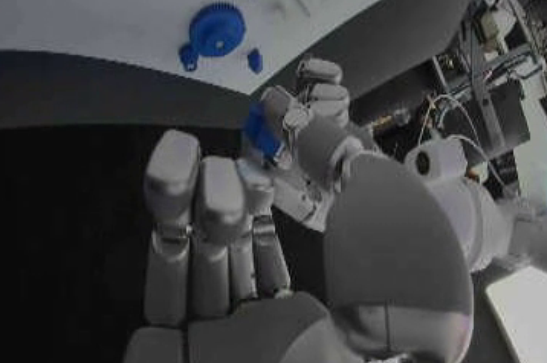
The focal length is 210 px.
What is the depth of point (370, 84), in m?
0.60
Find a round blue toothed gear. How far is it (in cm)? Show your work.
Pixel: (217, 31)
Edge pixels: (217, 3), (217, 57)
Apparent size = 57 - 3 = 54 px
Actual size ≈ 4.8 cm
Depth = focal length · actual size / apparent size = 210 · 4.8 / 54 = 18.7 cm
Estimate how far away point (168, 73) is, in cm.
22.6
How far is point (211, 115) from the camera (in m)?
0.39
